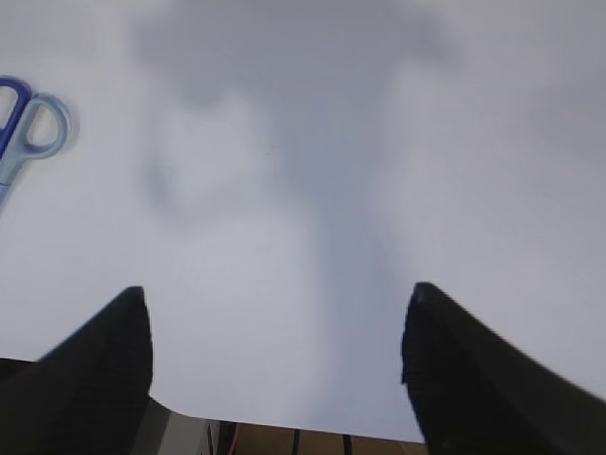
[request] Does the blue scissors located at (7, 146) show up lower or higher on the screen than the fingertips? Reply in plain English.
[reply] The blue scissors located at (7, 146) is higher in the image.
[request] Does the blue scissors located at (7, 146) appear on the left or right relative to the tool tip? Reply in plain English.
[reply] Measured against the claw, the blue scissors located at (7, 146) lies left.
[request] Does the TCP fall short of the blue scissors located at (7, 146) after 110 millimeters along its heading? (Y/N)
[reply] Y
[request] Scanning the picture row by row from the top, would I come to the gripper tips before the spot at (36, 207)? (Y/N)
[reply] N.
